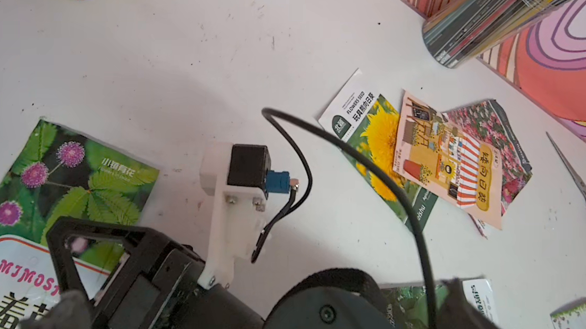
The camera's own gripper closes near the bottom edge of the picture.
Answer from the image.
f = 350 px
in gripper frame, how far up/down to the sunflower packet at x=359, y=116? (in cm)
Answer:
11.2 down
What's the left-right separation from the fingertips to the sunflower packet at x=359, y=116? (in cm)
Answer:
12.4 to the right
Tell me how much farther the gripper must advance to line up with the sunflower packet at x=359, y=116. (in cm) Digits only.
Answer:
32.2
